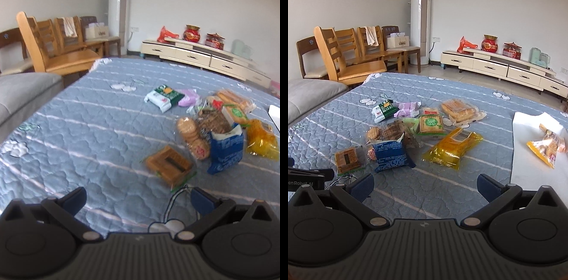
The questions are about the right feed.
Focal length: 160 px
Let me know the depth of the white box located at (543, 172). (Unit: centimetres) Its depth is about 24.5 centimetres.
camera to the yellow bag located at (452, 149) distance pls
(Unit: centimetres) Its depth is about 24.9 centimetres.
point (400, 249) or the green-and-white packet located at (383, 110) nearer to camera Closer: point (400, 249)
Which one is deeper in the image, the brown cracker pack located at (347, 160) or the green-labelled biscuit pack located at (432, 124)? The green-labelled biscuit pack is further away.
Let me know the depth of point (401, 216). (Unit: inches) 7.7 inches.
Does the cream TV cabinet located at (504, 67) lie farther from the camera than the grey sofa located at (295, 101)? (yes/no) yes
